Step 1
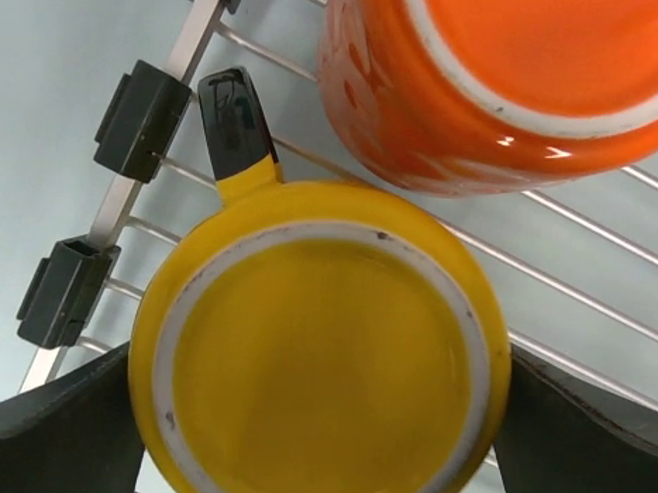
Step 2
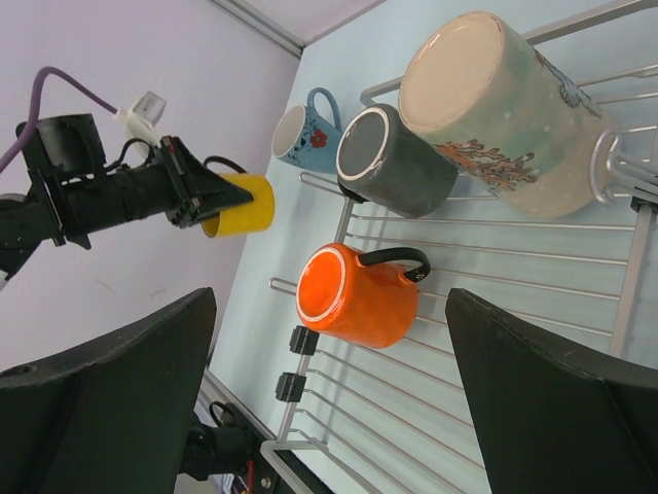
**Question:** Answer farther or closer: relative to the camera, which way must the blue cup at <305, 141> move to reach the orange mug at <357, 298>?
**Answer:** Closer.

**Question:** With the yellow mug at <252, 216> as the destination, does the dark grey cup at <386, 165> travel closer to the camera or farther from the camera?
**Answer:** Farther.

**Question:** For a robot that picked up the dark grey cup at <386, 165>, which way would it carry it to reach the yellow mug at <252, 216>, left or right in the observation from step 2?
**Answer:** Left.

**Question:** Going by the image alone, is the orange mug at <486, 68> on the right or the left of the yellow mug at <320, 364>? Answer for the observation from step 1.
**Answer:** Right.

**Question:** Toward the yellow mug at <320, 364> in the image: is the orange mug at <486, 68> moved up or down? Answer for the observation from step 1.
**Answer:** Down.

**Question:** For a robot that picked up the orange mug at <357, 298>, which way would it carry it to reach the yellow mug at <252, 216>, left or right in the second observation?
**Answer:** Left.

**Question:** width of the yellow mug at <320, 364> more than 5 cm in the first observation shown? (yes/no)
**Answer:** Yes.

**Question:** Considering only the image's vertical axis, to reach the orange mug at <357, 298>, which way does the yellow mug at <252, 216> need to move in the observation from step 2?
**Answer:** Down.

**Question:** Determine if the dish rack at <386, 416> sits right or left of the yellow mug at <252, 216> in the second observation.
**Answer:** Right.

